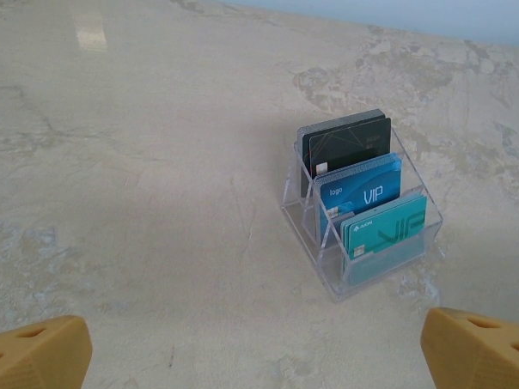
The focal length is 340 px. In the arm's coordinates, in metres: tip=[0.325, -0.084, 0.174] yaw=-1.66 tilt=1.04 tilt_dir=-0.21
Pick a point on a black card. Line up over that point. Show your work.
Black card: at (347, 142)
Going straight down, the gripper lands at: (202, 378)
Offset right in the picture ≈ 0.097 m
Offset up in the picture ≈ 0.167 m
Picture right, in the arm's axes = (cos(yaw), sin(yaw)) = (cos(-1.66), sin(-1.66)) = (-0.089, -0.996)
Picture up, in the arm's axes = (-sin(yaw), cos(yaw)) = (0.996, -0.089)
Move = offset right × picture right + offset up × picture up = 0.097 × (-0.089, -0.996) + 0.167 × (0.996, -0.089) = (0.158, -0.111) m
Target = tip + move = (0.325, -0.084) + (0.158, -0.111) = (0.483, -0.195) m
Length of the move = √(0.158² + (-0.111)²) = 0.193 m
Lined up before the move (within 0.02 m)? 0.193 ≥ 0.02, so no
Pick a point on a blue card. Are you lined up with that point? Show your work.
Blue card: at (360, 189)
Going straight down, the gripper lands at: (202, 378)
Offset right in the picture ≈ 0.111 m
Offset up in the picture ≈ 0.133 m
Picture right, in the arm's axes = (cos(yaw), sin(yaw)) = (cos(-1.66), sin(-1.66)) = (-0.089, -0.996)
Picture up, in the arm's axes = (-sin(yaw), cos(yaw)) = (0.996, -0.089)
Move = offset right × picture right + offset up × picture up = 0.111 × (-0.089, -0.996) + 0.133 × (0.996, -0.089) = (0.123, -0.122) m
Target = tip + move = (0.325, -0.084) + (0.123, -0.122) = (0.448, -0.206) m
Length of the move = √(0.123² + (-0.122)²) = 0.173 m
Lined up (within 0.02 m)? 0.173 ≥ 0.02, so no
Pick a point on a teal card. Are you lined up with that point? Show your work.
Teal card: at (386, 227)
Going straight down, the gripper lands at: (202, 378)
Offset right in the picture ≈ 0.135 m
Offset up in the picture ≈ 0.107 m
Picture right, in the arm's axes = (cos(yaw), sin(yaw)) = (cos(-1.66), sin(-1.66)) = (-0.089, -0.996)
Picture up, in the arm's axes = (-sin(yaw), cos(yaw)) = (0.996, -0.089)
Move = offset right × picture right + offset up × picture up = 0.135 × (-0.089, -0.996) + 0.107 × (0.996, -0.089) = (0.095, -0.144) m
Target = tip + move = (0.325, -0.084) + (0.095, -0.144) = (0.420, -0.228) m
Length of the move = √(0.095² + (-0.144)²) = 0.173 m
Lined up (within 0.02 m)? 0.173 ≥ 0.02, so no
